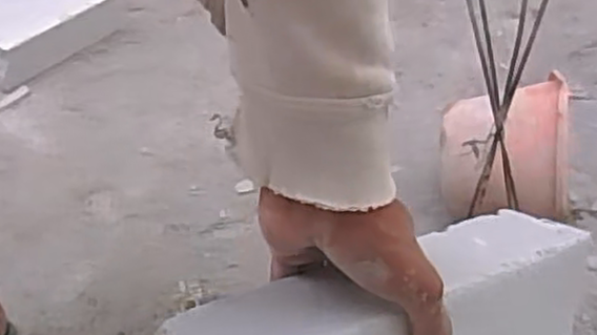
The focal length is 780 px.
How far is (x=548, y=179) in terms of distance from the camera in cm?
93.9

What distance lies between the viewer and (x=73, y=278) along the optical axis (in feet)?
3.386

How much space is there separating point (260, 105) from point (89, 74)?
1046mm

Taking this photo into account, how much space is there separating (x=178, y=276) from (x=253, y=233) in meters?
0.113

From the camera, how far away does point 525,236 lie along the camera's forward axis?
566mm

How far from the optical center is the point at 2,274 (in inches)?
40.59

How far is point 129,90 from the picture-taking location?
4.385 feet

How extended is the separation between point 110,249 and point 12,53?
470mm

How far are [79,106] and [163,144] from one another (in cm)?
21.1

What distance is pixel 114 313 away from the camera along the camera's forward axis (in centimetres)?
98.2

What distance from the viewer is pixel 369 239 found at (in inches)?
15.90

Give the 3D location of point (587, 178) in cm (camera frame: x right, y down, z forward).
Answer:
(45.0, 1.6, 119.6)

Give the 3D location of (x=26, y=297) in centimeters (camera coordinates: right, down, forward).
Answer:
(-33.8, 16.2, 99.4)

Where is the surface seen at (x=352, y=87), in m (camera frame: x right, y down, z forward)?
(0.026, -0.039, 0.373)

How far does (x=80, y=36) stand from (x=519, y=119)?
2.734ft

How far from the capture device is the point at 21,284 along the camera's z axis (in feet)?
3.317

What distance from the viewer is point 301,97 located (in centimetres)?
37.6

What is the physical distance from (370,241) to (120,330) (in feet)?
2.078
